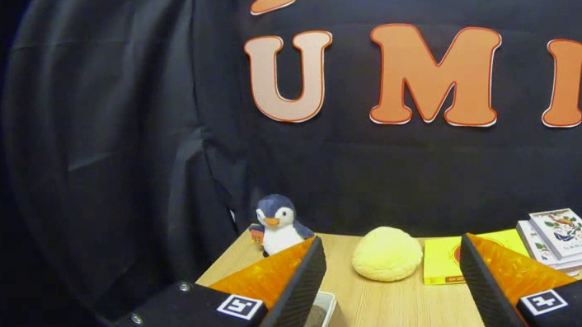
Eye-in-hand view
Input: In this photo, does point column 491, row 166 lie less than 100 centimeters from the point the shot was taken from? Reply YES or NO.
Output: YES
Input: Camera-to-point column 519, row 149 range? Answer in a sentence.
Output: Point column 519, row 149 appears at a camera distance of 55.6 centimeters.
Input: Depth reading at point column 573, row 49? Answer in a sentence.
Output: From the viewpoint of this photo, point column 573, row 49 is 36.9 centimeters away.
